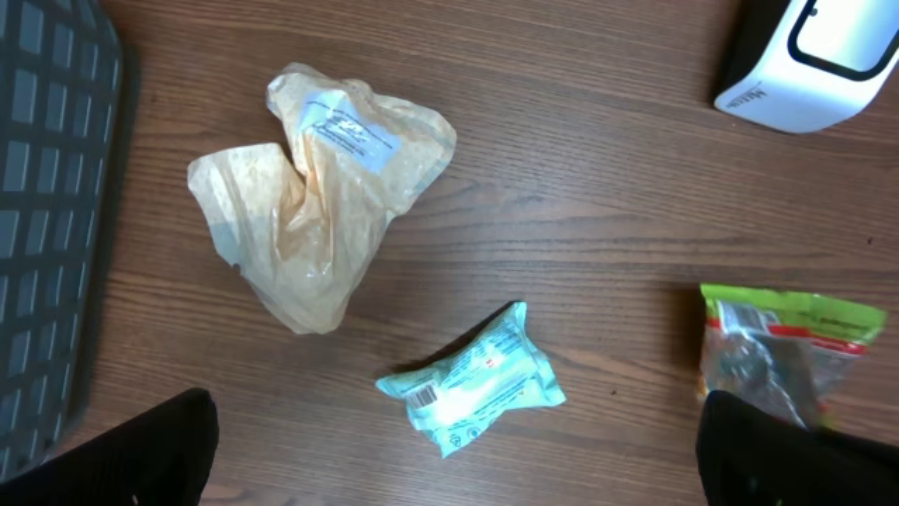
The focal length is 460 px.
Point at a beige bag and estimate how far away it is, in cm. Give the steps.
Pixel: (298, 218)
Endpoints: (243, 276), (370, 89)
Span in the image = √((370 - 243)² + (276 - 89)²) = 226 px
Actual span ≈ 16.0 cm
Distance from the camera = focal length × actual span / span in the image = 460 × 16.0 / 226 = 32.6 cm
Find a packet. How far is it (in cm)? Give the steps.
Pixel: (495, 378)
Endpoints: (411, 424), (541, 351)
Span in the image = √((541 - 411)² + (424 - 351)²) = 149 px
Actual span ≈ 11.4 cm
Distance from the camera = focal length × actual span / span in the image = 460 × 11.4 / 149 = 35.2 cm
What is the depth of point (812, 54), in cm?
31.0
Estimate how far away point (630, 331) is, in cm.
38.7
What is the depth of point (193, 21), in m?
0.35
